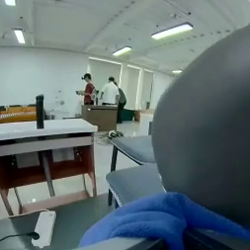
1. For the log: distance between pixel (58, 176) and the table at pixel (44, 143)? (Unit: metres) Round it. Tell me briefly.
Just about 0.4m.
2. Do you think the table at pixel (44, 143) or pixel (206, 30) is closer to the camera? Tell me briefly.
The table at pixel (44, 143) is closest.
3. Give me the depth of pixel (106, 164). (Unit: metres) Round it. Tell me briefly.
It's about 2.3m away.
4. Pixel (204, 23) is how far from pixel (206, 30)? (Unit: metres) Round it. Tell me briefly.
Close to 0.3m.
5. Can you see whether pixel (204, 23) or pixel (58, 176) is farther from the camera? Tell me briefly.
Pixel (204, 23) is deeper.
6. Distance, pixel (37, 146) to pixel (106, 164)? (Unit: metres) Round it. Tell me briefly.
Straight line: 1.6m.
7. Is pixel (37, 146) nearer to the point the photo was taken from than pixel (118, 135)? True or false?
true
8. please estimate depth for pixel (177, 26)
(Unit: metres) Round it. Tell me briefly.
Estimated at 2.8m.
